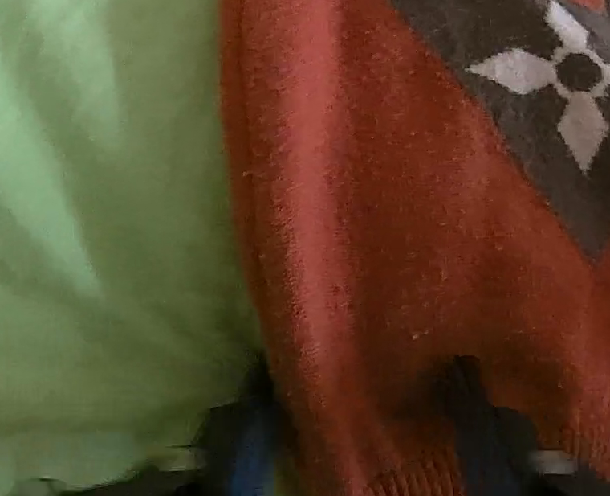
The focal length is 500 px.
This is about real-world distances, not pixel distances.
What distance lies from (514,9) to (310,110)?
0.268ft

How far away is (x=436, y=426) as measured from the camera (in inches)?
4.47

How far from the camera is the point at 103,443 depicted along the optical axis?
110mm

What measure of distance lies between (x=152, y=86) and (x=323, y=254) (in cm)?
6.3

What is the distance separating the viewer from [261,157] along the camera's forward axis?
0.116 m

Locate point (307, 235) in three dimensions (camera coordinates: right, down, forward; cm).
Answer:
(0.1, -0.3, 11.6)

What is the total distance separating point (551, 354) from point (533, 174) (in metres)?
0.051

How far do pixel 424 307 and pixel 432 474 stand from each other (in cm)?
4.1

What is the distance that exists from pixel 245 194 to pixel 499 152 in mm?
71

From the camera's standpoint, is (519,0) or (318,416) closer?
(318,416)

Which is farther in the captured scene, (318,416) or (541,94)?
(541,94)

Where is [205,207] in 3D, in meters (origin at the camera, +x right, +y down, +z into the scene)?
(-0.025, -0.010, 0.120)

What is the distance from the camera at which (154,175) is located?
0.390ft

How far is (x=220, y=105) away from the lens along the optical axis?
12.2 cm

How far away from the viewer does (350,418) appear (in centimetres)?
11.1

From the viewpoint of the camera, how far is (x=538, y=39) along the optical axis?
138 millimetres

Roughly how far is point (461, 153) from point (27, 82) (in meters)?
0.122

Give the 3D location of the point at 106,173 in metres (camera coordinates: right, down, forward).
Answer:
(-0.051, -0.018, 0.117)

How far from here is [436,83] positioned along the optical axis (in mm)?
132

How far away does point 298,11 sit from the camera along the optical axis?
4.96 inches
